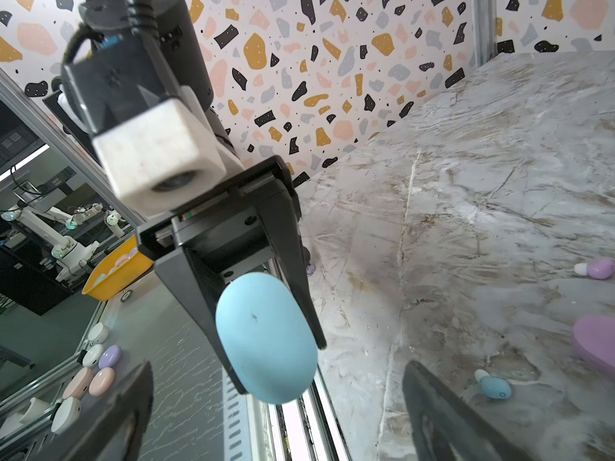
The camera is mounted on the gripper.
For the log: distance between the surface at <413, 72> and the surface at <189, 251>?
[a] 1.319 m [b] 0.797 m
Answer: b
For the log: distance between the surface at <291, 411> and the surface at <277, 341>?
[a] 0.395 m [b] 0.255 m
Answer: b
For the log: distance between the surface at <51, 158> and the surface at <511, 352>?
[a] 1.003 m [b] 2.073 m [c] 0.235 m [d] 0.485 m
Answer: a
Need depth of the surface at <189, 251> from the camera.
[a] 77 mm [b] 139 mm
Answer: b
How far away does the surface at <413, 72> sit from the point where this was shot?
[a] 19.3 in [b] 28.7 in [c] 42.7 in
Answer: b
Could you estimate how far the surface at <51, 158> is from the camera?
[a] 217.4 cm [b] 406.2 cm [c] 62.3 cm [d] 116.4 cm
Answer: c
